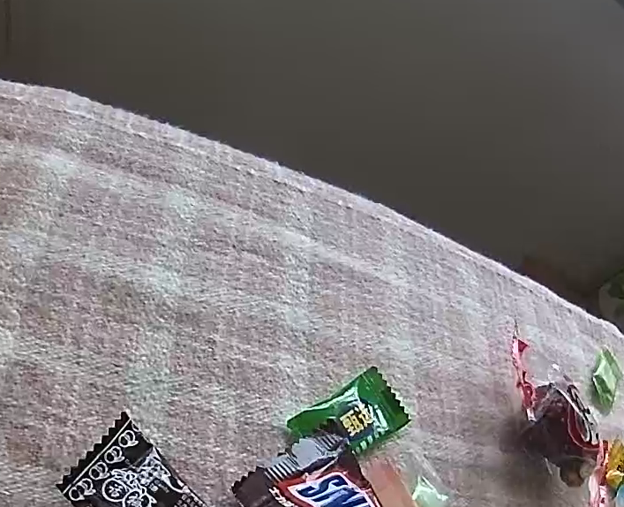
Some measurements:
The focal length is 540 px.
Which has the lower depth value, the point at (201, 367) or the point at (459, 79)? -> the point at (201, 367)
Order the point at (562, 3) and the point at (432, 169) by distance to the camera: which is closest? -> the point at (562, 3)
Quick one: depth of the point at (449, 163)? I need it in metres. Roughly is fine. -> 0.73 m
So which is further, the point at (377, 217) or the point at (307, 254)? -> the point at (377, 217)
What is the Euclidean distance between the point at (562, 3) and the point at (449, 163)? I need it in metres. Roughly is fine. -> 0.28 m
